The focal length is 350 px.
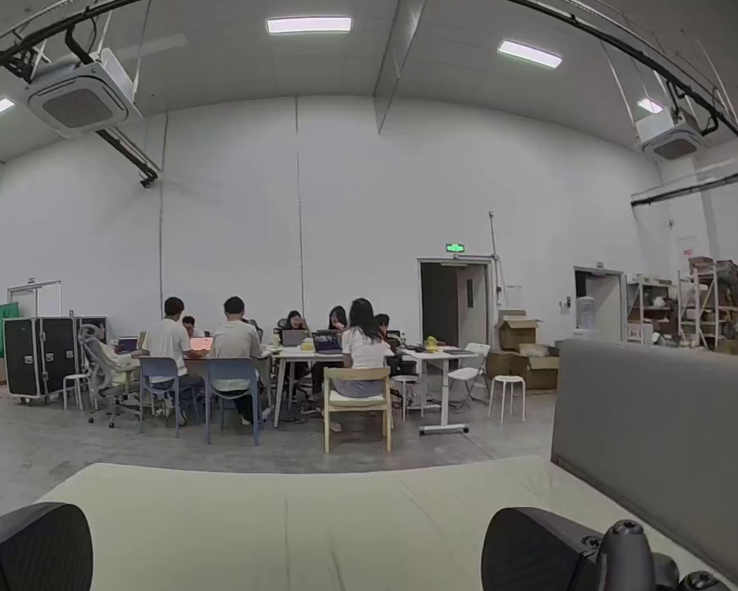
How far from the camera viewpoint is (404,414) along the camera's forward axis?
12.373 feet

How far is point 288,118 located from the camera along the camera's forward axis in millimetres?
6102

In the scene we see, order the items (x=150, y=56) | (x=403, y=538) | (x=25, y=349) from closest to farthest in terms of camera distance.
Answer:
1. (x=403, y=538)
2. (x=25, y=349)
3. (x=150, y=56)

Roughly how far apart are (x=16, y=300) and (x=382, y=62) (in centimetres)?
875.6

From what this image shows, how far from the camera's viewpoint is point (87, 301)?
5.152 metres

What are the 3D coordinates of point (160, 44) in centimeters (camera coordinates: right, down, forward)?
(-287.4, -407.5, 386.4)

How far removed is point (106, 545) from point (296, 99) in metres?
7.245

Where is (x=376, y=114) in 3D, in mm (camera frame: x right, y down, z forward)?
(280, -3564, 6393)

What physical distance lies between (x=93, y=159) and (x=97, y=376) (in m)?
5.280

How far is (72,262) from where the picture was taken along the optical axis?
5127 millimetres

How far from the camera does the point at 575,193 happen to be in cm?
715.5

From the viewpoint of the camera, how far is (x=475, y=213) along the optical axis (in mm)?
6616

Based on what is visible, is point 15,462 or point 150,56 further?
point 150,56

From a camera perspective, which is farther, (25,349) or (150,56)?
(150,56)

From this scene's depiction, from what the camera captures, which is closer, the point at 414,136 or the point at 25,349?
the point at 25,349

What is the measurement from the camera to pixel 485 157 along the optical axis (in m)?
6.754

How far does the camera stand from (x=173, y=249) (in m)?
5.554

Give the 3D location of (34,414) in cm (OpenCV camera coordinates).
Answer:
(-418.3, 142.4, 279.2)

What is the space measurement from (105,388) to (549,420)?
191.85 inches

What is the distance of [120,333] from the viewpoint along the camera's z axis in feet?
17.236

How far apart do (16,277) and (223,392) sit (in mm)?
6629

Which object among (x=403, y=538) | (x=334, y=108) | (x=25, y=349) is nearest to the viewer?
(x=403, y=538)

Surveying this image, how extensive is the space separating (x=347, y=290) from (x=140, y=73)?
5.382 m
